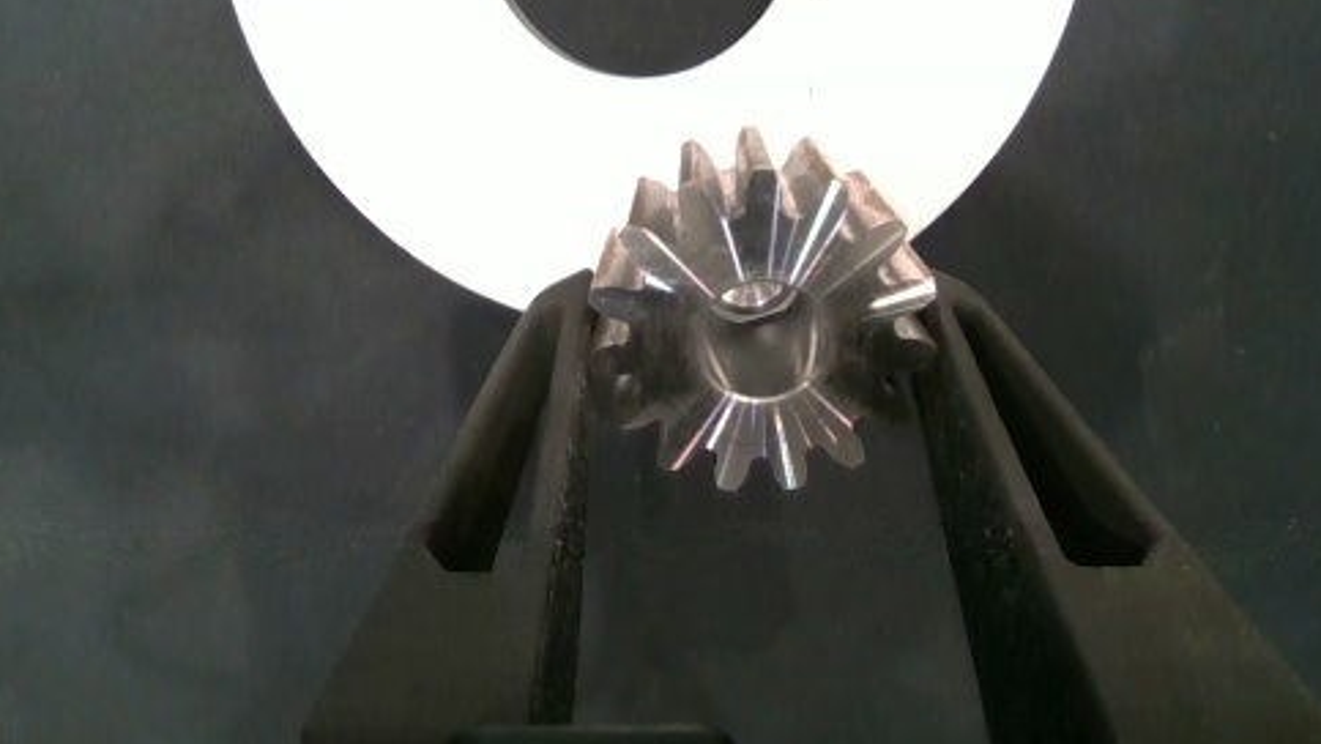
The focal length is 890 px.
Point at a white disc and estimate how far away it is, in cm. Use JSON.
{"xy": [485, 146], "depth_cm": 15.2}
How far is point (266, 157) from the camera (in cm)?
16.2
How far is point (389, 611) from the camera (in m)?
0.073
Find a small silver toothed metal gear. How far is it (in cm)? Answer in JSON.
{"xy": [758, 294], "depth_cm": 10.7}
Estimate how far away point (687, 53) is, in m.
0.149
